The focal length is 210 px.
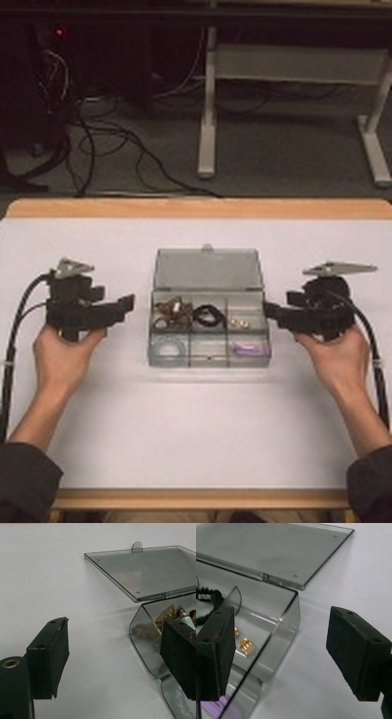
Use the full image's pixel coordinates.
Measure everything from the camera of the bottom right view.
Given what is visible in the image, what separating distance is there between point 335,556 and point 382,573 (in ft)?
0.152

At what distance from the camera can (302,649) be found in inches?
6.65

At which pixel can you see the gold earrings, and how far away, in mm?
(245, 644), 167 mm

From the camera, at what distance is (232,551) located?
0.789 feet

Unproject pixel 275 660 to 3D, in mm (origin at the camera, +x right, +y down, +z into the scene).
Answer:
(-14, 30, 158)

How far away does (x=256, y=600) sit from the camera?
0.190 metres

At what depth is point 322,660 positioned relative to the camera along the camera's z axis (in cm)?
16.3

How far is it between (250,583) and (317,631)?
0.221 feet

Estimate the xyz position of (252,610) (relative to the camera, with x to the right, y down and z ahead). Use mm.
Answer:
(-38, -10, 190)

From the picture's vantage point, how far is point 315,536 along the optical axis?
0.235 meters

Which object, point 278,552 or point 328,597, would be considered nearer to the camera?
point 328,597

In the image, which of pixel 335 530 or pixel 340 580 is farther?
pixel 335 530

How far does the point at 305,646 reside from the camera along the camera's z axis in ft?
0.557

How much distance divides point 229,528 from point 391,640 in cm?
23.2

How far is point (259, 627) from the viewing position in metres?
0.181

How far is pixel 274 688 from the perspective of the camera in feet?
0.509

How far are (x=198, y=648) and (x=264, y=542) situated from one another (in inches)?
7.92

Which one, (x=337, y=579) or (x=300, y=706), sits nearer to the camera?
(x=300, y=706)
